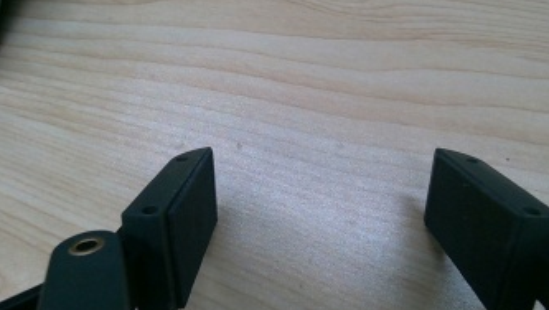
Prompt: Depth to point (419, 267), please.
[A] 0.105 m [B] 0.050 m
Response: A

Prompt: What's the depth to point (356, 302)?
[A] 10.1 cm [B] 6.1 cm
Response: A

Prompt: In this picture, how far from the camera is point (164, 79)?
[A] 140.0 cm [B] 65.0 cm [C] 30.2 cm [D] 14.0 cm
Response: D

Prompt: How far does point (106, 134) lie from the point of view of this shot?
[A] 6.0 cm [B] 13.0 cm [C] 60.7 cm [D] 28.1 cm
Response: B

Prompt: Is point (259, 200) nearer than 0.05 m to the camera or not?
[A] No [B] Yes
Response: A

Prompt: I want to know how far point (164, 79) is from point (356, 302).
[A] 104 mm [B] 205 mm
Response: A

